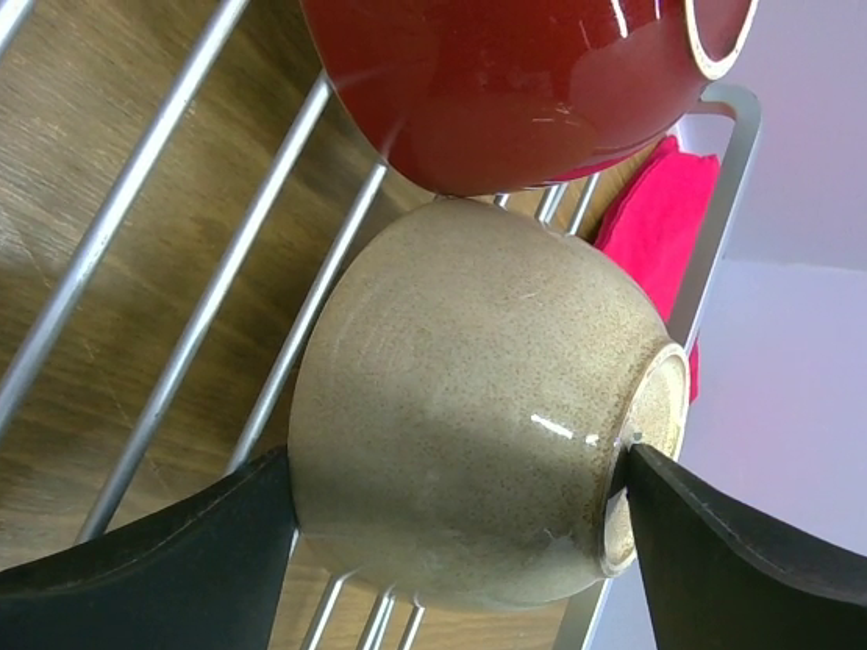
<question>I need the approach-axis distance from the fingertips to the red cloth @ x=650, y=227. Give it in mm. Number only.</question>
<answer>226</answer>
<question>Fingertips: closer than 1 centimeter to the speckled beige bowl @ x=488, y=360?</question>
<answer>no</answer>
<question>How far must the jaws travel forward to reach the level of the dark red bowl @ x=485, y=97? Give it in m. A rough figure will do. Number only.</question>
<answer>0.04</answer>
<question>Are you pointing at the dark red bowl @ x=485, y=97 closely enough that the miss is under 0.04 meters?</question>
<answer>no</answer>
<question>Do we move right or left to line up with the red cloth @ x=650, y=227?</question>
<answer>right</answer>
